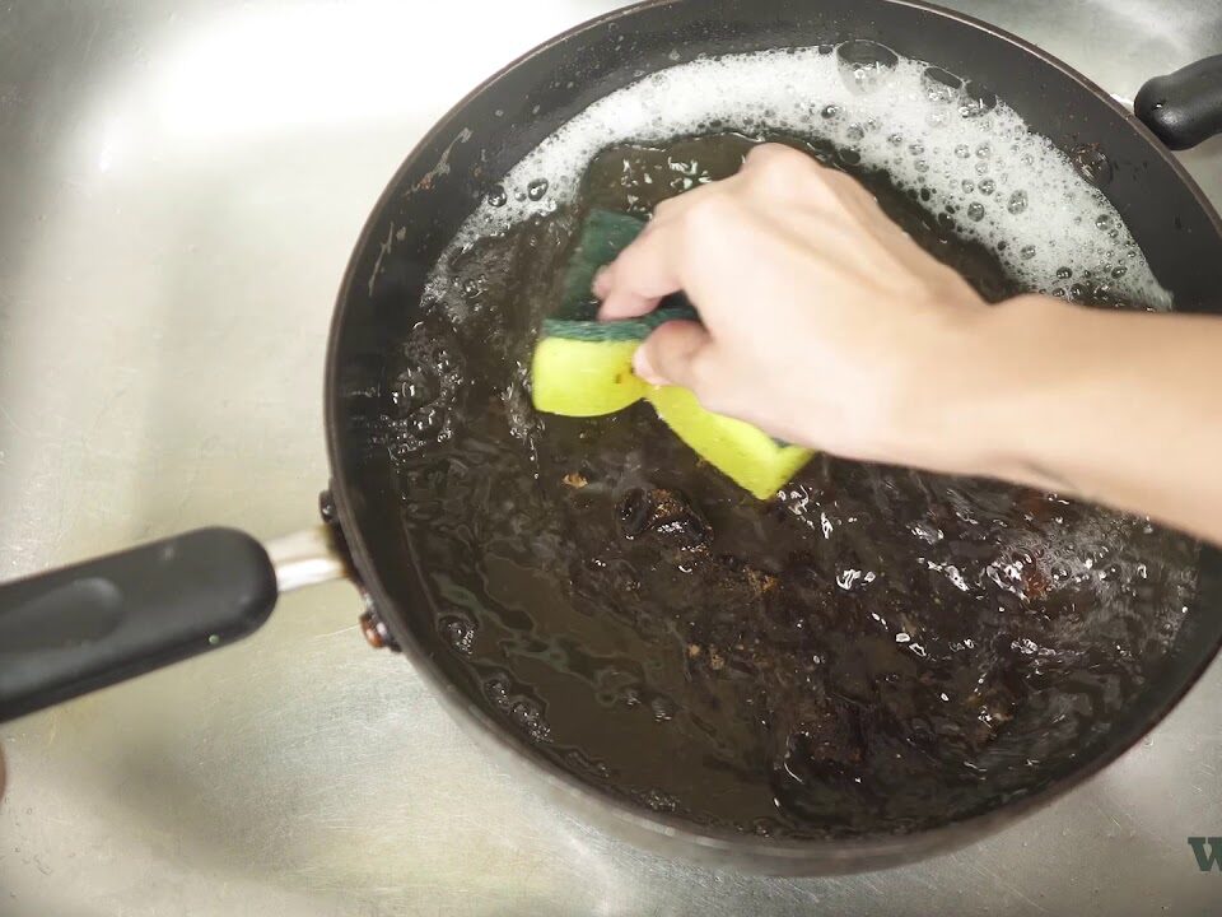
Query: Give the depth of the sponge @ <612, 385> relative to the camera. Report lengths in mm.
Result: About 430 millimeters.
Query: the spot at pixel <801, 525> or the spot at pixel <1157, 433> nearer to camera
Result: The spot at pixel <1157, 433>, by the look of it.
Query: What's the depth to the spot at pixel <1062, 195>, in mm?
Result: Around 465 millimeters.
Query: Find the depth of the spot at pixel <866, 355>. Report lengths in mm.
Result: The depth is 345 millimeters.
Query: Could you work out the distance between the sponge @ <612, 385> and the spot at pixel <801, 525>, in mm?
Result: About 70 millimeters.
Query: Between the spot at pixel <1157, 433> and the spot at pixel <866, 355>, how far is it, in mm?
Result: Straight line: 67 millimeters.
